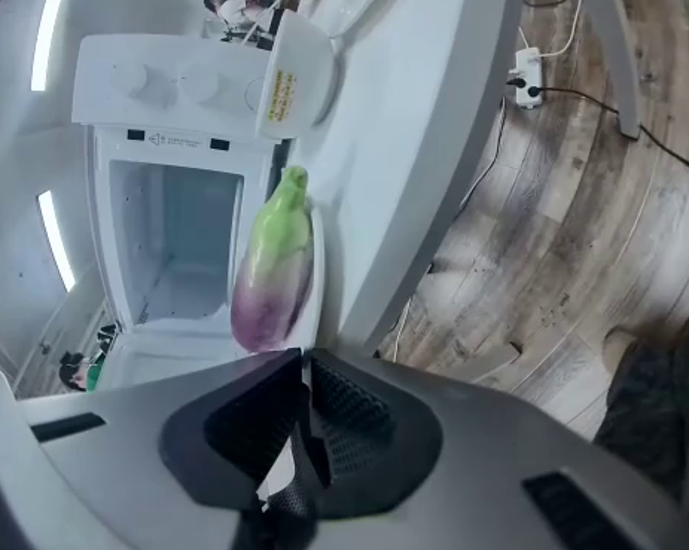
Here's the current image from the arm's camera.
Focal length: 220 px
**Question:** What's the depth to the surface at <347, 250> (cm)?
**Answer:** Around 11.8 centimetres.

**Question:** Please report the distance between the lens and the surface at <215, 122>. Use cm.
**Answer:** Maybe 16.5 centimetres.

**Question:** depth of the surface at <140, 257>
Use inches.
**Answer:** Somewhere near 12.8 inches.

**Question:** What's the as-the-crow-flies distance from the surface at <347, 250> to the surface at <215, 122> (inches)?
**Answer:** Somewhere around 7.5 inches.

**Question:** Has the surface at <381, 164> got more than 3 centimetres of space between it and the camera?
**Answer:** yep

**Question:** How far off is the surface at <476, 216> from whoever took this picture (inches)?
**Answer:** I'd say 31.0 inches.

